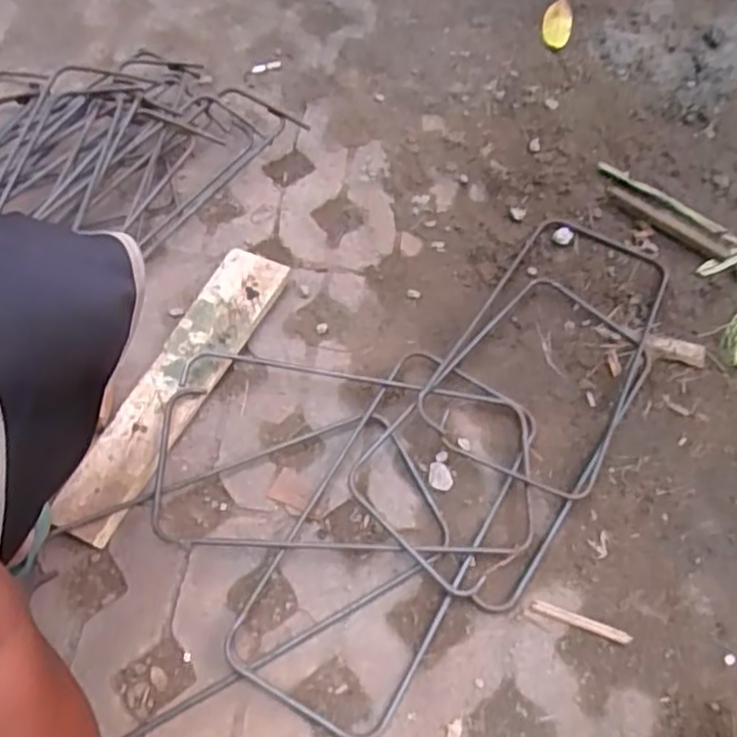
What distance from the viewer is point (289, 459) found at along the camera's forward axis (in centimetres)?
69.6

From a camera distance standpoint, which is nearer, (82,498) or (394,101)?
(82,498)

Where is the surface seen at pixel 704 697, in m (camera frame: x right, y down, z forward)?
(0.287, 0.281, 0.597)

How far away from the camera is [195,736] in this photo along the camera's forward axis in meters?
0.578

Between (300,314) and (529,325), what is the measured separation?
0.258m

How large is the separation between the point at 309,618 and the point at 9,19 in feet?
3.167

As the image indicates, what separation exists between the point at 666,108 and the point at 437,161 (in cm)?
32.4

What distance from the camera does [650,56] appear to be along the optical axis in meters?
0.972

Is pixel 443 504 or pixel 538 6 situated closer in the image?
pixel 443 504

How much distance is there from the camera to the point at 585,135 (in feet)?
2.986

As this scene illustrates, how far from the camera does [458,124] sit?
3.028 ft

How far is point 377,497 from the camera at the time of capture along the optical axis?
677 mm

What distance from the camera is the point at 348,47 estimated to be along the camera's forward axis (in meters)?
1.006

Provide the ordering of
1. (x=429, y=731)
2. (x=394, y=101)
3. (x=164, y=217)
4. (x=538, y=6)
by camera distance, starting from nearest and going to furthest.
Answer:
1. (x=429, y=731)
2. (x=164, y=217)
3. (x=394, y=101)
4. (x=538, y=6)

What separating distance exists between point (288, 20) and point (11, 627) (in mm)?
965

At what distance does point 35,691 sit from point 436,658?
14.74 inches

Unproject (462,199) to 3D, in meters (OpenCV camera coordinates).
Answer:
(0.118, -0.212, 0.870)

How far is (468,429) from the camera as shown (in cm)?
71.6

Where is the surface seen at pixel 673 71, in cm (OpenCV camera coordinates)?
(42.4, -41.4, 96.2)

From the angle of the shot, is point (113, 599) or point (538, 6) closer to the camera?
point (113, 599)

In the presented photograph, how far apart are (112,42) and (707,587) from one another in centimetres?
104.9

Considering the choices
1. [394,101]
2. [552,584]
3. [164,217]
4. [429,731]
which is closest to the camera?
[429,731]

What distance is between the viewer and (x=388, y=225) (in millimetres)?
849
